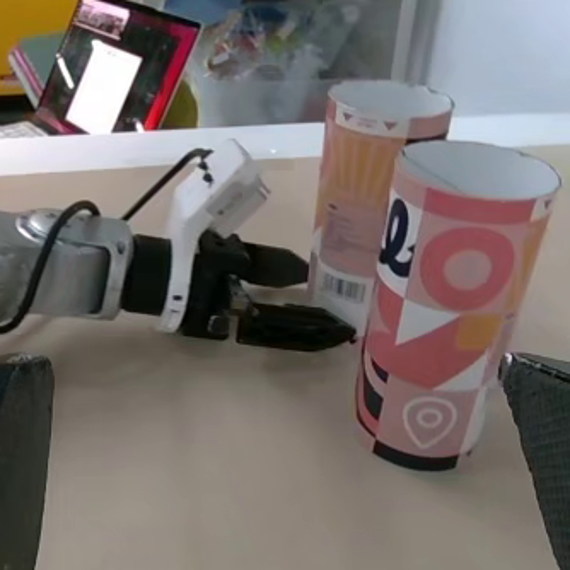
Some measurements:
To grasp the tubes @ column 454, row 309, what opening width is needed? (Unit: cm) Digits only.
6.4
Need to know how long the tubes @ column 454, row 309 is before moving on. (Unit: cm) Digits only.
16.0
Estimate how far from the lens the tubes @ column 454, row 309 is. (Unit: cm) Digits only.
29.1
